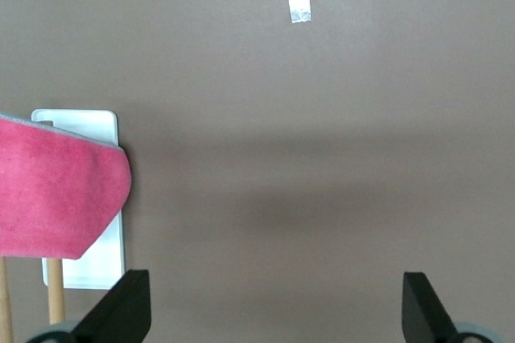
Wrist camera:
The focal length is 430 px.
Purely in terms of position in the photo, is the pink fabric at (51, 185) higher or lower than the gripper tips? Higher.
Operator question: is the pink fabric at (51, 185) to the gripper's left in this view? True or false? True.
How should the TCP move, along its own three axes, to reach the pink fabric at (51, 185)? Left: 9.9 inches, then down: 1.2 inches, then forward: 10.7 inches.
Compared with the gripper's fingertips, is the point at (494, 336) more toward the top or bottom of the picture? Bottom.
